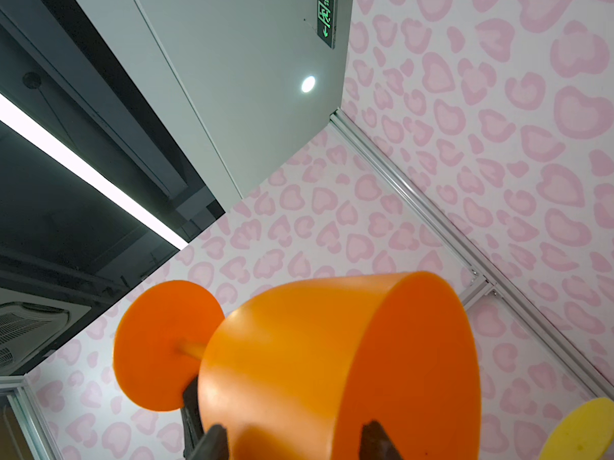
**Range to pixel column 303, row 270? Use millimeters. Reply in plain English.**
The camera is 864 mm from pixel column 303, row 270.

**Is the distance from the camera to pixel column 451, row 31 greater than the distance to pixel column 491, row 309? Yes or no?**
no

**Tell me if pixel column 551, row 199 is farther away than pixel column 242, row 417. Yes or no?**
yes

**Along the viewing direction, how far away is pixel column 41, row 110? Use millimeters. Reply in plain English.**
It's roughly 2191 mm from the lens.

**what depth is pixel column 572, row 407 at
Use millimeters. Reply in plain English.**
Somewhere near 736 mm.

